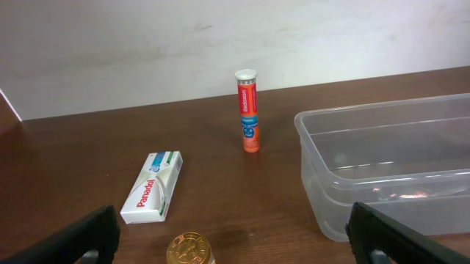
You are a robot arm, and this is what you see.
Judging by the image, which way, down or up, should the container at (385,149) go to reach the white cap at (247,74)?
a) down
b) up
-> b) up
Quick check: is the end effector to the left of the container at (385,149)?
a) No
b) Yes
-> b) Yes
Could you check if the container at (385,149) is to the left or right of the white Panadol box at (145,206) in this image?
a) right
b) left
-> a) right
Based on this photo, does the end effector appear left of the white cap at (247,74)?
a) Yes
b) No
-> a) Yes
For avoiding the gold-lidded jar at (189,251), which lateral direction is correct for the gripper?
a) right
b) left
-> a) right
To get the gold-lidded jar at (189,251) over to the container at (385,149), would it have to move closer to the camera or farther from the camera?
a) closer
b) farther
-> b) farther
